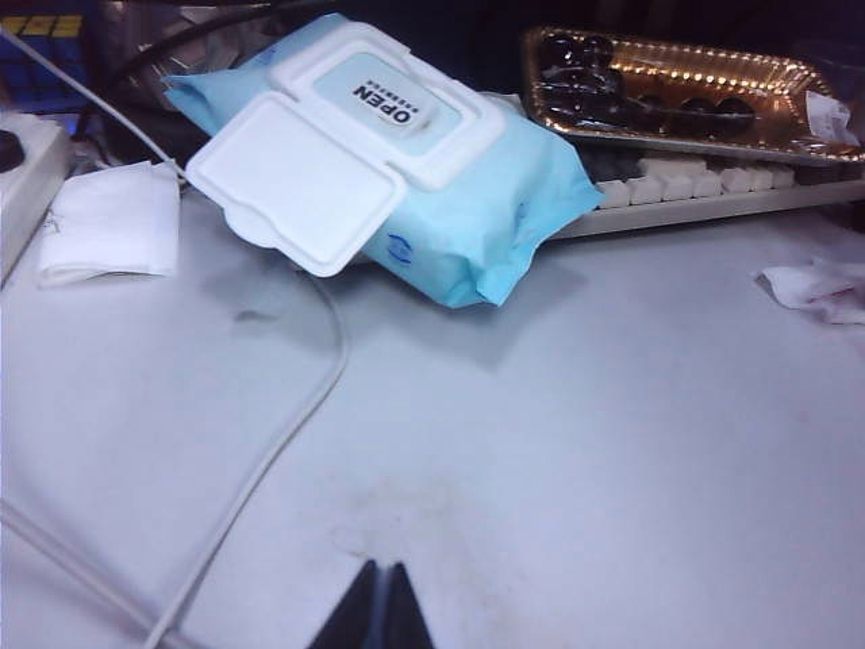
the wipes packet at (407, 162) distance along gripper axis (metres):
0.24
